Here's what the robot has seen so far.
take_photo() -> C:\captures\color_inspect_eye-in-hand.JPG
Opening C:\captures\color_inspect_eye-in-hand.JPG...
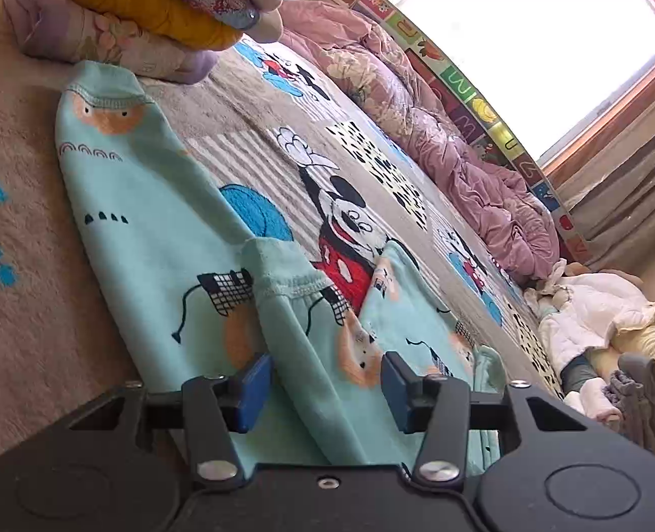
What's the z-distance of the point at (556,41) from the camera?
approx. 53.0 in
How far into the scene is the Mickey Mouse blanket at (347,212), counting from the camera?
approx. 16.5 in
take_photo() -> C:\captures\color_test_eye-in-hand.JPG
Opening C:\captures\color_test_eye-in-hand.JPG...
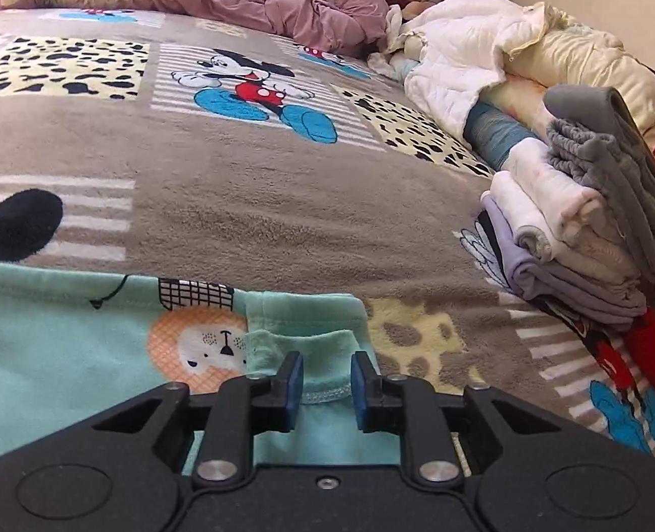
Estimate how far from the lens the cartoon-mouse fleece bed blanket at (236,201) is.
approx. 10.3 in
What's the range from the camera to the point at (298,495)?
approx. 2.1 in
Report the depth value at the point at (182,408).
approx. 3.2 in
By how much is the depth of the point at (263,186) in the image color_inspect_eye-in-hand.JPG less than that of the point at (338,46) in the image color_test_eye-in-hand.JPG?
24.8 in
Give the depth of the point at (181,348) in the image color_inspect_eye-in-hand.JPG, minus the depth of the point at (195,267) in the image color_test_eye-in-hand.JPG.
-2.4 in
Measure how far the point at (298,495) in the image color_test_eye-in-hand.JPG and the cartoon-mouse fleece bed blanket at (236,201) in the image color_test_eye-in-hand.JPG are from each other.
approx. 9.1 in
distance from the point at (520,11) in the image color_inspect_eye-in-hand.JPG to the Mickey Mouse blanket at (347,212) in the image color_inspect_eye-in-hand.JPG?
approx. 68.0 in
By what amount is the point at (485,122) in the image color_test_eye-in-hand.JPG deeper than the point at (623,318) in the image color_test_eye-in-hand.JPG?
approx. 12.3 in
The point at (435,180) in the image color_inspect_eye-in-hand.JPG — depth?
approx. 51.1 in
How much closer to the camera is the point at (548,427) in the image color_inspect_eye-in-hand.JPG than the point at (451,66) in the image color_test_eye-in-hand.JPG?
27.8 in
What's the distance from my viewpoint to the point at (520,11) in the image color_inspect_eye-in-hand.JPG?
approx. 51.9 in
